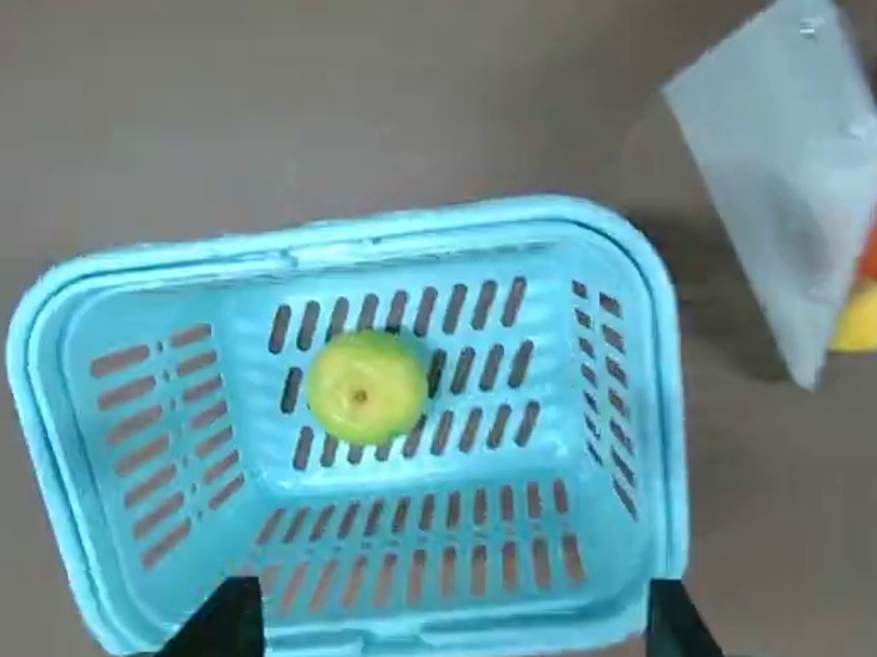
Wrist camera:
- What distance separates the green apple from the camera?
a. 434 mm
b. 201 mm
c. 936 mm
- a. 434 mm
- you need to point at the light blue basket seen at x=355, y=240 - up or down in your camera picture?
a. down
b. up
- b. up
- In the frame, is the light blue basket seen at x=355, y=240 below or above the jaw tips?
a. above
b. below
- a. above
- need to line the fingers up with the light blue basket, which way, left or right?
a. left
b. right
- a. left
